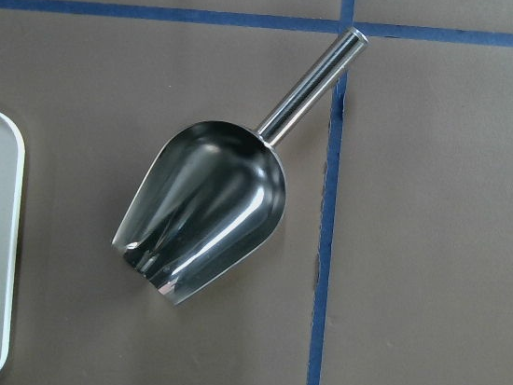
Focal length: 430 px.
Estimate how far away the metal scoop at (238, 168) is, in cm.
31.1
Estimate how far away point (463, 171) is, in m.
0.333
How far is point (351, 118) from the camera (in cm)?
33.5
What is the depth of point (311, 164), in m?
0.337
